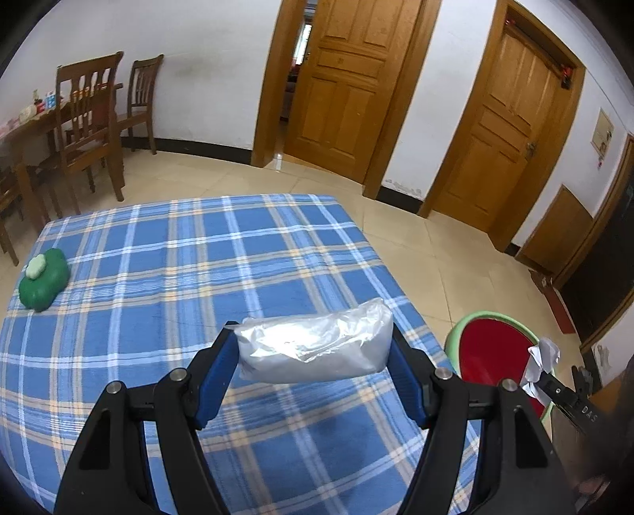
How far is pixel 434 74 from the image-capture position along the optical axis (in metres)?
1.036

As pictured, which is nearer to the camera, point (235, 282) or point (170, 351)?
point (170, 351)

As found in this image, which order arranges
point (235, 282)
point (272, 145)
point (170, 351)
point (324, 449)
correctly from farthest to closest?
1. point (272, 145)
2. point (235, 282)
3. point (170, 351)
4. point (324, 449)

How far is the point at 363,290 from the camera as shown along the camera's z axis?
0.282 meters

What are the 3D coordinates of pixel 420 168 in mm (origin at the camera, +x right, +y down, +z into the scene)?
(738, -652, 1497)

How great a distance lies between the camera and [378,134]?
5.152 ft

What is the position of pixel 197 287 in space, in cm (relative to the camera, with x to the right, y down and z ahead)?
(-12.3, 2.7, 23.6)

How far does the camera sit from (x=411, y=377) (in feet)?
0.237

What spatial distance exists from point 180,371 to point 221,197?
1.122 ft

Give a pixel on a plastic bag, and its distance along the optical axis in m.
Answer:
(313, 347), 0.090 m

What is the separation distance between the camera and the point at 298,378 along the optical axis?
0.093 metres

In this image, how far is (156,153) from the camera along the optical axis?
66.54 inches

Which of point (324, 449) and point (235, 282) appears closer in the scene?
point (324, 449)

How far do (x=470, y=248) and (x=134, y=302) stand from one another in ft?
6.459

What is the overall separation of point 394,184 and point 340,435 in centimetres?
171.3

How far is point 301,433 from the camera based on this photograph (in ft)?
0.513

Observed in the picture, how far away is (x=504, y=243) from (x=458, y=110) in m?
1.230

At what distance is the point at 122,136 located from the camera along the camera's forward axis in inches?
62.27
